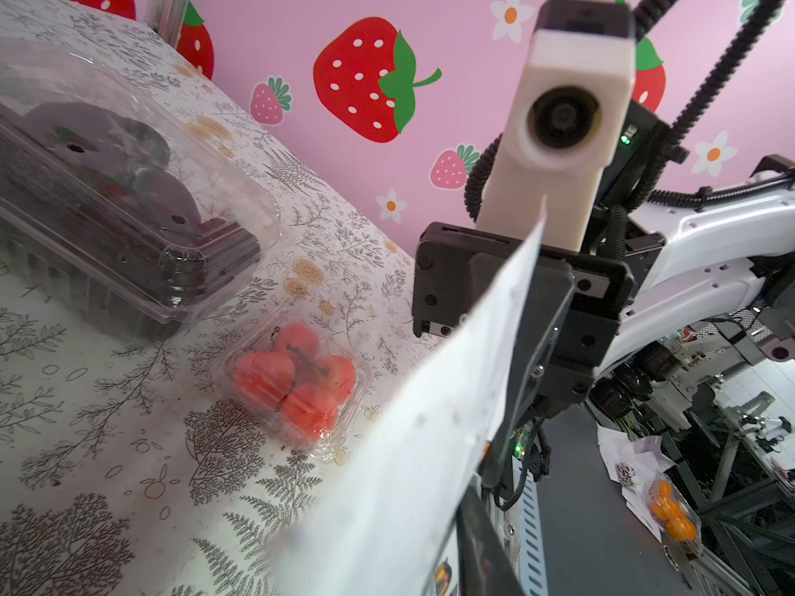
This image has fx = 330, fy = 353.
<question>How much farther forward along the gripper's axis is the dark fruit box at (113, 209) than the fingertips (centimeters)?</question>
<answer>12.9 cm</answer>
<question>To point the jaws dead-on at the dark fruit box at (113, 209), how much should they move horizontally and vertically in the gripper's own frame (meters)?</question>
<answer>Left 0.181 m, up 0.050 m</answer>
